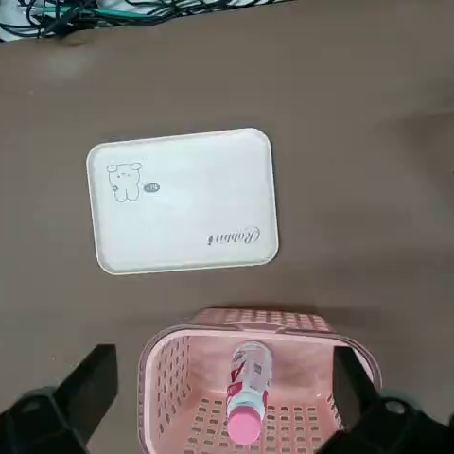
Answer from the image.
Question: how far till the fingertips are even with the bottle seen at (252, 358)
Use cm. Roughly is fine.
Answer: 37 cm

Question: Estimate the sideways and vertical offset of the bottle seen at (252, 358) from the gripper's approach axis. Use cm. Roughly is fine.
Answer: right by 1 cm, down by 18 cm

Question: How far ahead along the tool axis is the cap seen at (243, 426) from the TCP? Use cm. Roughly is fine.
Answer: 24 cm

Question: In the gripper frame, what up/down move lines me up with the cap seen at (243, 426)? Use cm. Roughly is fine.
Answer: down by 20 cm

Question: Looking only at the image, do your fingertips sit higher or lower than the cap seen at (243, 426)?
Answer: higher

